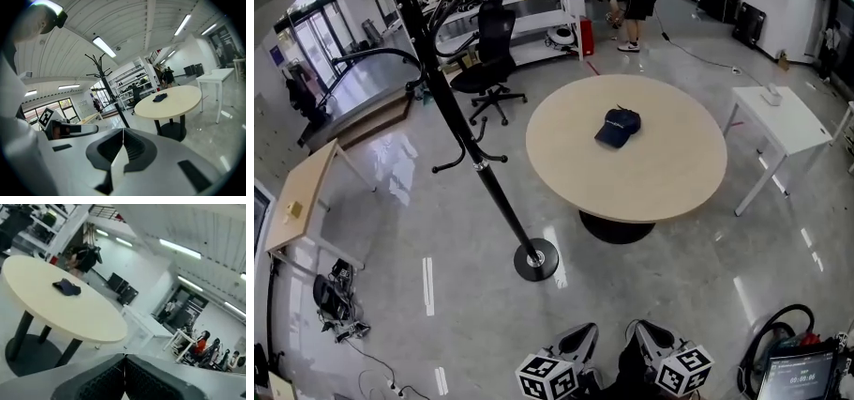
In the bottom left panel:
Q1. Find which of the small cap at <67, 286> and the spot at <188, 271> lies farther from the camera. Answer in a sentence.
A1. That's the spot at <188, 271>.

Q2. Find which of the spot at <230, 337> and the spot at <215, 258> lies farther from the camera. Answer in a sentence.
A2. That's the spot at <230, 337>.

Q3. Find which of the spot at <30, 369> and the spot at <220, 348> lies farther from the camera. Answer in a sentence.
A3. That's the spot at <220, 348>.

